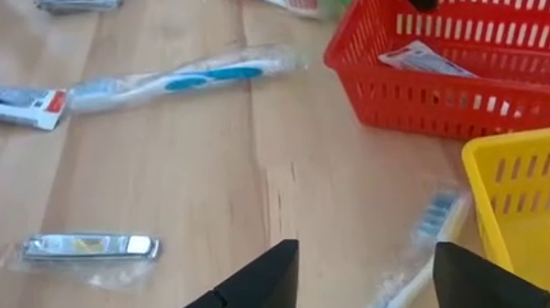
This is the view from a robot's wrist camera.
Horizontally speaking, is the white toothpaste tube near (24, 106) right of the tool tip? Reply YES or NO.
NO

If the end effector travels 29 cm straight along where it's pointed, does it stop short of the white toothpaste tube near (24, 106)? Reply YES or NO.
NO

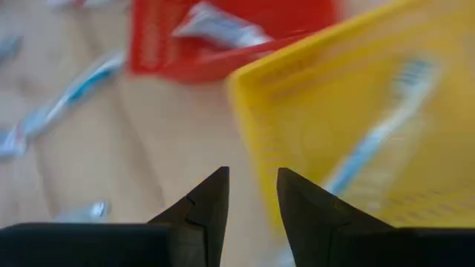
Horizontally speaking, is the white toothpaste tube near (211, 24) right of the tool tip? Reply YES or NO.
NO

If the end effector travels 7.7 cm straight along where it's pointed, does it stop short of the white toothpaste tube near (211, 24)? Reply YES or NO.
YES

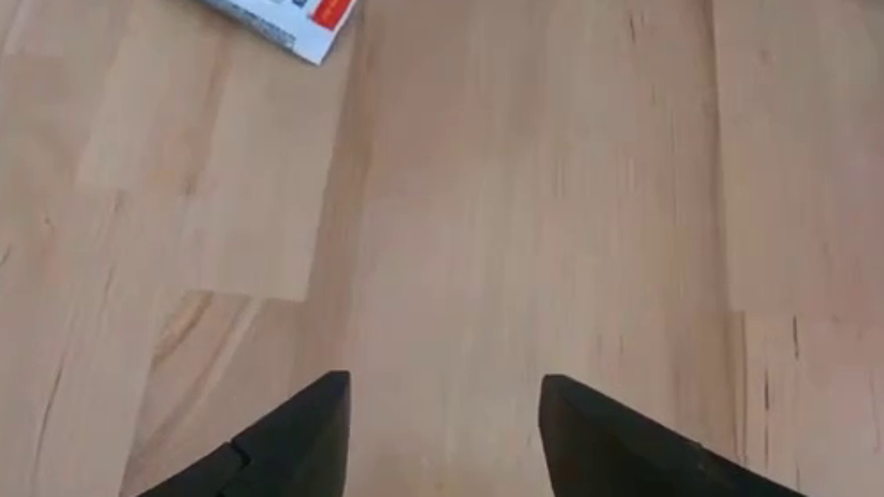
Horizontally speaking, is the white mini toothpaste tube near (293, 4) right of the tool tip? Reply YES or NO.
NO

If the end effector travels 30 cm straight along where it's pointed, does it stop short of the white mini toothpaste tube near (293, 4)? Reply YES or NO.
NO

